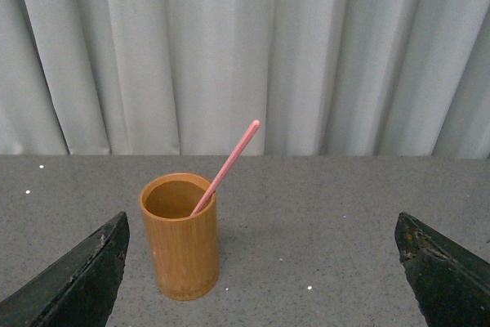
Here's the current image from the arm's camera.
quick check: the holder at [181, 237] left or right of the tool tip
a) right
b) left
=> b)
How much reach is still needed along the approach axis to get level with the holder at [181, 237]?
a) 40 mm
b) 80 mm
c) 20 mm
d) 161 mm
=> d)
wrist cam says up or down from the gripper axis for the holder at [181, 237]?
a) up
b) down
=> b)
